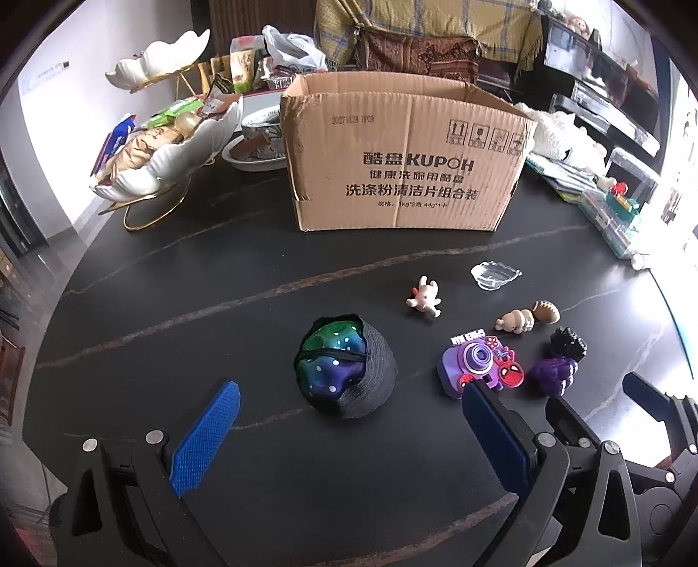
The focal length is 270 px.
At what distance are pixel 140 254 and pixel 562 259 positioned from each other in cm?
56.9

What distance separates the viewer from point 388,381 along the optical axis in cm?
15.9

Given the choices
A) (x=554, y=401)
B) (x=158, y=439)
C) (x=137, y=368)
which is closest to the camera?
(x=158, y=439)

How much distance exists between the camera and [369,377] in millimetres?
141

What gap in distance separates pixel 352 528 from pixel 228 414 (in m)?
0.123

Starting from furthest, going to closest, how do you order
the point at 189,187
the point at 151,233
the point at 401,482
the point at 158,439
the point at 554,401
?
the point at 189,187
the point at 151,233
the point at 401,482
the point at 554,401
the point at 158,439

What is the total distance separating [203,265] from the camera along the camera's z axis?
268 millimetres

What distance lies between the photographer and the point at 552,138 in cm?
34.2

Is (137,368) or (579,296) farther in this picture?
(579,296)

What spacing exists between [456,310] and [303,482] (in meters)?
0.189

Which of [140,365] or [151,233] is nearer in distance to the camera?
[140,365]

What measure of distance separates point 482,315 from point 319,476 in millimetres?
191

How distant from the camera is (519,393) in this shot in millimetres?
183

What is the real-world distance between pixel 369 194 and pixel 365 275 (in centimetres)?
8.0

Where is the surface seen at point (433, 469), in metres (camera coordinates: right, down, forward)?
(0.059, 0.116, 0.156)

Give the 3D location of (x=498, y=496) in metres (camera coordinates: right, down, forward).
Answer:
(0.110, 0.142, 0.138)

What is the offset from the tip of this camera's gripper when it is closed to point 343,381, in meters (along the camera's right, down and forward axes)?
(-0.003, 0.007, 0.011)

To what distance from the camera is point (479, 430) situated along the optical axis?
0.296 feet

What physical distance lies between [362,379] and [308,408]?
0.070 metres

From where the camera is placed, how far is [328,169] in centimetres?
22.1

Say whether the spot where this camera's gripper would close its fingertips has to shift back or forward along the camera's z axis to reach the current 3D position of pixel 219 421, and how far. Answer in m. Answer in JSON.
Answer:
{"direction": "back", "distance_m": 0.042}

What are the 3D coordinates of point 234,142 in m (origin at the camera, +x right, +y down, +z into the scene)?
(-0.220, -0.308, 0.414)

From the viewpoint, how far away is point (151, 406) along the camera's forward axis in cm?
17.8

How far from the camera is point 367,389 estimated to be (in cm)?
14.2

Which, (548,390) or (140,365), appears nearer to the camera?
(548,390)

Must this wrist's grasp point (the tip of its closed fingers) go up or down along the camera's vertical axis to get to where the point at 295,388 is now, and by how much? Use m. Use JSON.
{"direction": "down", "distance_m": 0.030}

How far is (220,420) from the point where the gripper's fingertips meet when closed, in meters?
0.066
